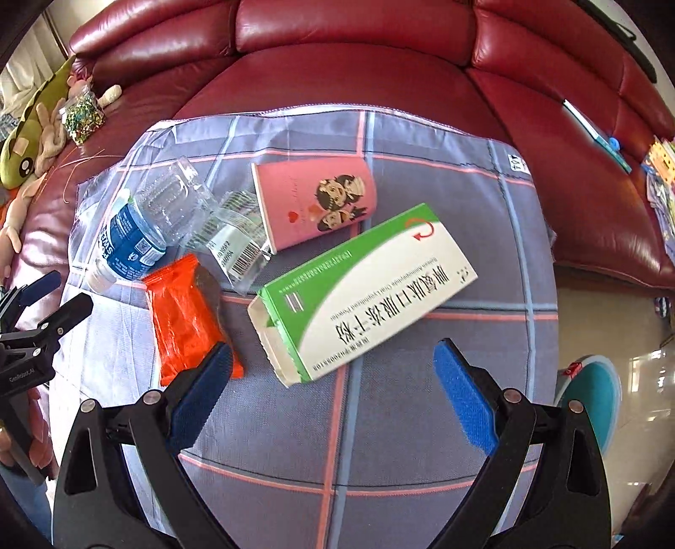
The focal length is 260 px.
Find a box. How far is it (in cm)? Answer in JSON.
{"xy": [363, 292], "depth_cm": 16.9}
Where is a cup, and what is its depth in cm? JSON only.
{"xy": [314, 203], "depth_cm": 17.2}
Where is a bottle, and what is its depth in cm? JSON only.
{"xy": [143, 228], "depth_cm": 17.5}
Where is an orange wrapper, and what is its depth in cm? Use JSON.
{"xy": [185, 313], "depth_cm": 17.3}
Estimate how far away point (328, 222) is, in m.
0.187
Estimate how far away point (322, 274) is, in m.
0.175
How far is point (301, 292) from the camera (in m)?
0.170
